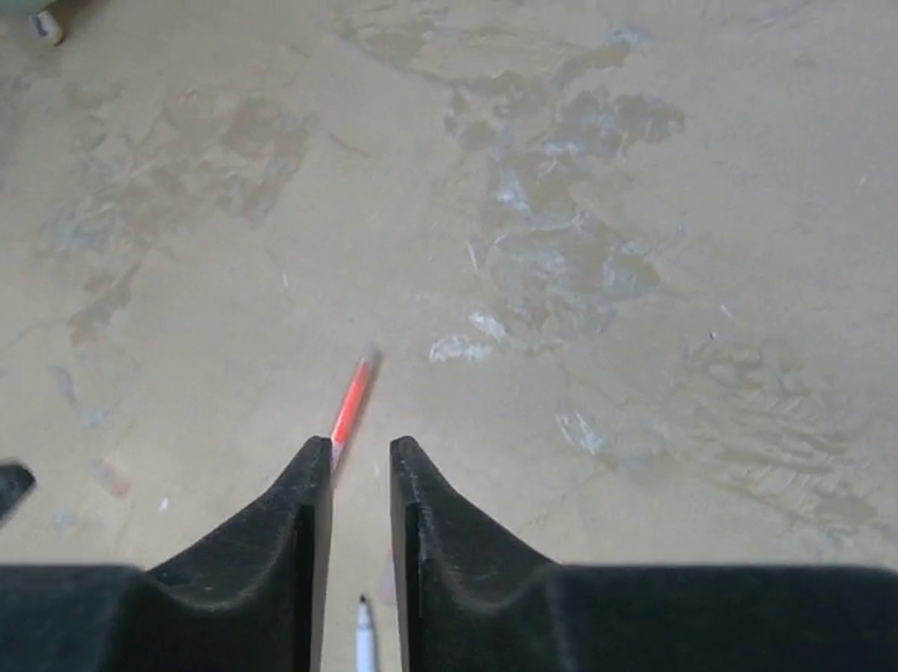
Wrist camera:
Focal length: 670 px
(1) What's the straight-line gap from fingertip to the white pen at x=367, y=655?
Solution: 20.9 centimetres.
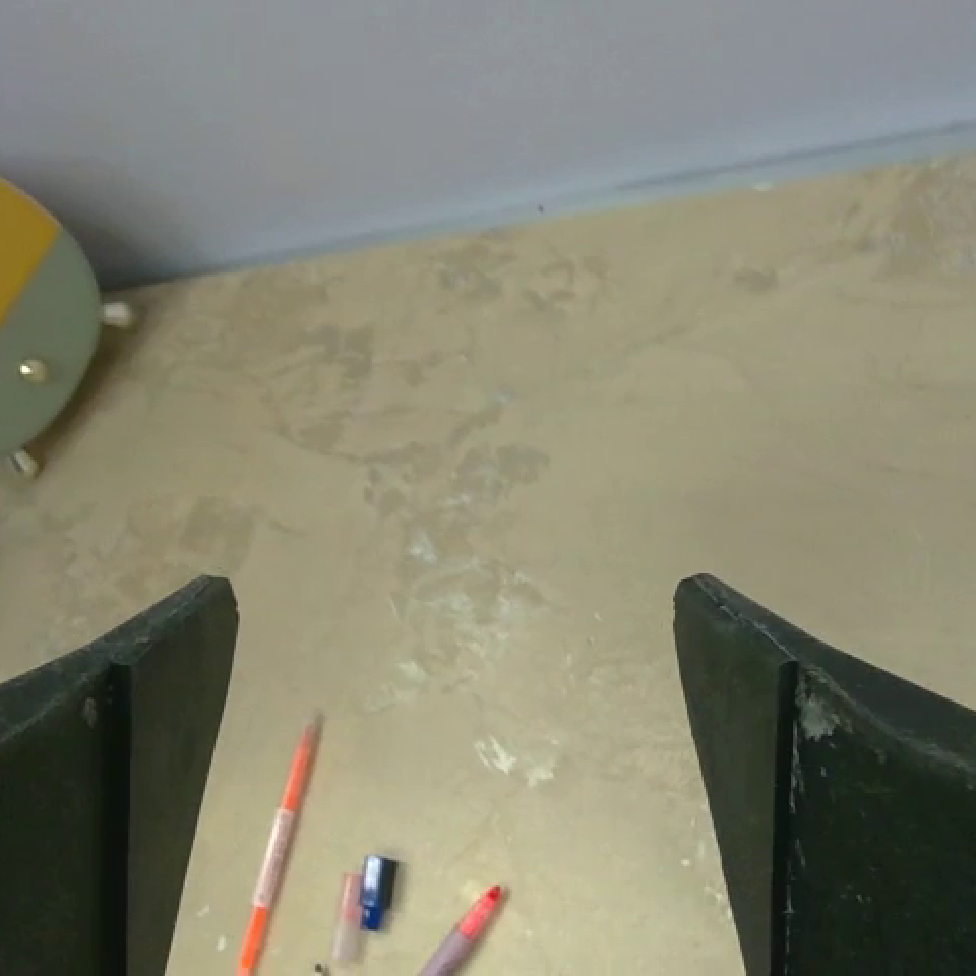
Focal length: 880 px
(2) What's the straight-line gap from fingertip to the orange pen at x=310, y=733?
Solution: 36.7 centimetres.
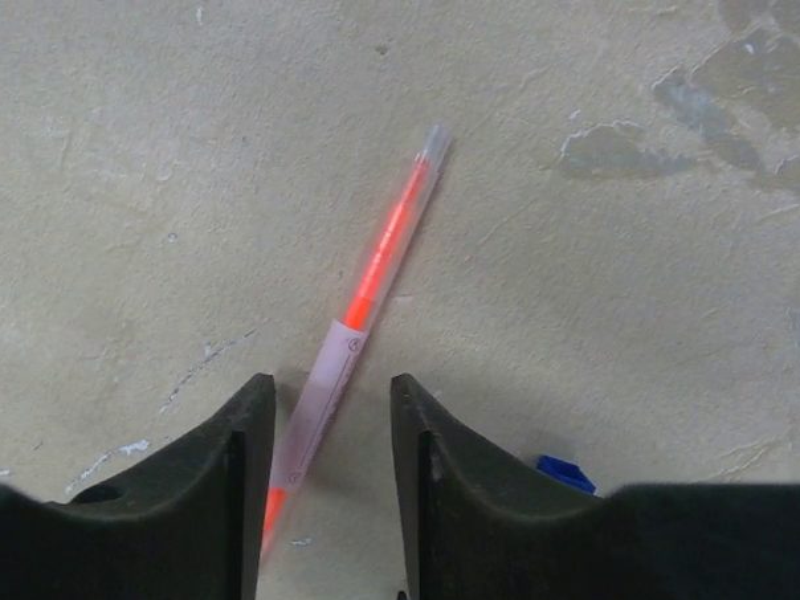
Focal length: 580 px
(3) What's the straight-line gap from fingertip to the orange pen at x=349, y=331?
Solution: 1.5 centimetres.
